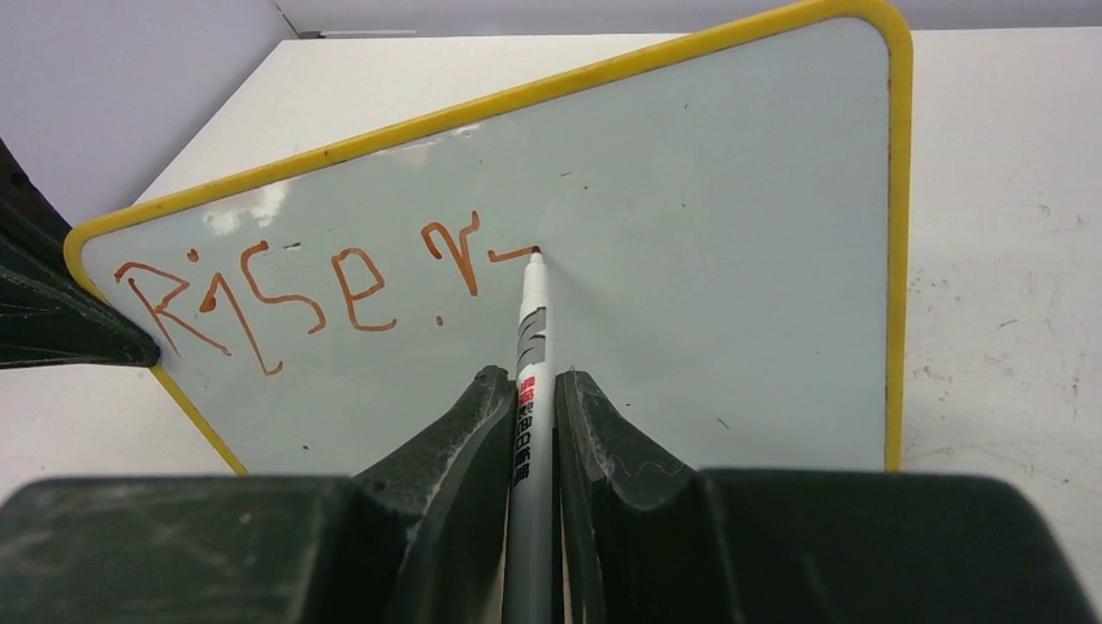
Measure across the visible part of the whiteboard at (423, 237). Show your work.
Actual span ≈ 29.7 cm
Endpoints: (68, 240), (904, 234)
Apparent span = √((904 - 68)² + (240 - 234)²) = 836 px
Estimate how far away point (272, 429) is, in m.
0.26
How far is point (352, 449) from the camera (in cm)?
26.2
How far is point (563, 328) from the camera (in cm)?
21.2
